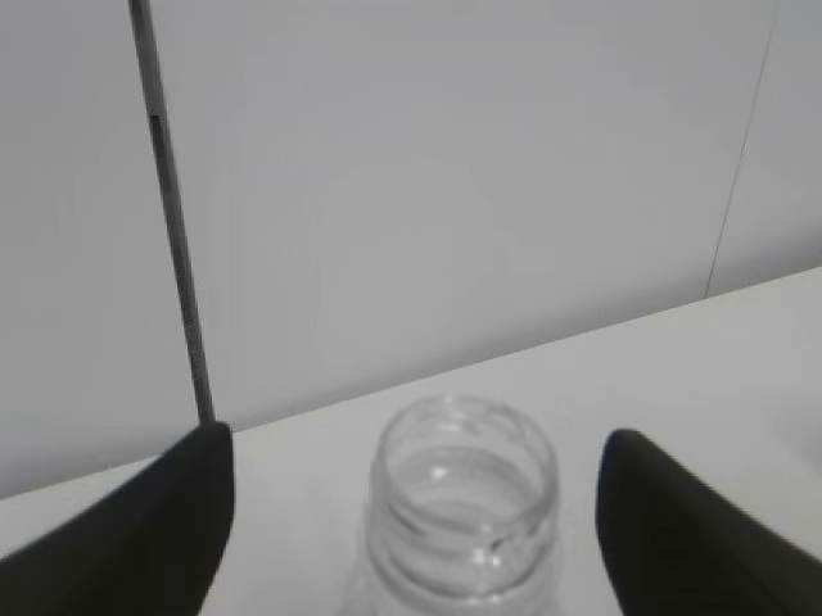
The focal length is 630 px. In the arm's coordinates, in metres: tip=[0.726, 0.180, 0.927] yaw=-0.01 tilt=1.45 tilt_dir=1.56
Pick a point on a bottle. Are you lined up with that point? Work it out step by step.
Bottle: pixel (457, 535)
Spot straight below the gripper: below the picture
Gap right in the picture ≈ 0.017 m
Gap up in the picture ≈ 0.114 m
Picture right, in the arm's axes = (cos(yaw), sin(yaw)) = (cos(-0.01), sin(-0.01)) = (1.000, -0.010)
Picture up, in the arm's axes = (-sin(yaw), cos(yaw)) = (0.010, 1.000)
Move = gap right · picture right + gap up · picture up = 0.017 · (1.000, -0.010) + 0.114 · (0.010, 1.000) = (0.018, 0.114) m
New position = tip + move = (0.726, 0.180) + (0.018, 0.114) = (0.744, 0.294) m
Distance to move = √(0.018² + 0.114²) = 0.115 m
Lined up (within 0.02 m)? 0.115 ≥ 0.02, so no
